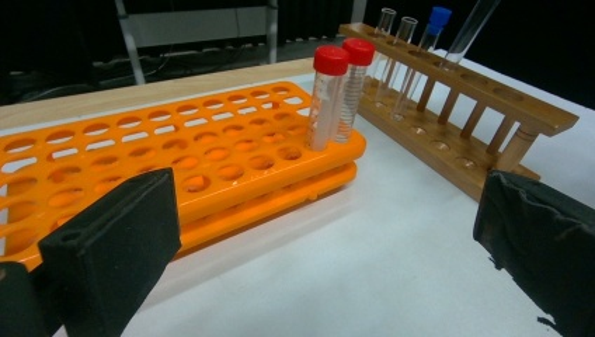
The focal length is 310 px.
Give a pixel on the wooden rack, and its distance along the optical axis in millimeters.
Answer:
[490,106], 235 millimeters

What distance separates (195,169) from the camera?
0.198 meters

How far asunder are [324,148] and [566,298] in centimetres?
17.0

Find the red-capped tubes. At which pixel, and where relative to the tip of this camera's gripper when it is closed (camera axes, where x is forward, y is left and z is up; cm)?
[337,90], offset (7.8, -1.6, 5.7)

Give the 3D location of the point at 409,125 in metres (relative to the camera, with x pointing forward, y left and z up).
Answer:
(0.326, -0.119, 0.047)

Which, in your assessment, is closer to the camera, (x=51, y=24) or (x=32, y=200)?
(x=32, y=200)

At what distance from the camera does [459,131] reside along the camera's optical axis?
325 mm

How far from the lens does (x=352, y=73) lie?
0.647ft

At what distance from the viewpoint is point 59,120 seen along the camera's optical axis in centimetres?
34.6

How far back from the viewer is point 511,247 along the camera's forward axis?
0.075 metres

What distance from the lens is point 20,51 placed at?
1.451 m

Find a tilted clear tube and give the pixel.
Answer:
(468,28)

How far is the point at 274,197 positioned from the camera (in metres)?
0.216

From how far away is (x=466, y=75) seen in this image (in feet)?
0.864

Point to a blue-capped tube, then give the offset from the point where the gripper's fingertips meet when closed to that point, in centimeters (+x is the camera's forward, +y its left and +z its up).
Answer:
(437, 21), offset (15.6, -11.5, 13.9)

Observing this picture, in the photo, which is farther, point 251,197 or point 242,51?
point 242,51

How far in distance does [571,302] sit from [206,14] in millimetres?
1763

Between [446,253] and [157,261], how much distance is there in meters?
0.207

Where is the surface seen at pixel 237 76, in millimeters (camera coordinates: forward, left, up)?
(470, 92, 143)

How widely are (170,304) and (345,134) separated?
16.1 cm

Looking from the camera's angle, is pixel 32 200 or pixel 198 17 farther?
pixel 198 17
